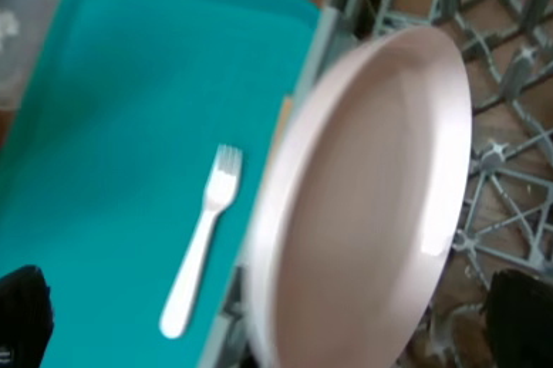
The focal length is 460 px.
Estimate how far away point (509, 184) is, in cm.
30.0
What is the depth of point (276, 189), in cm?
15.7
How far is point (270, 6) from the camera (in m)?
0.397
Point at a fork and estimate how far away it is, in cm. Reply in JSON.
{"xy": [222, 184], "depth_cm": 37.5}
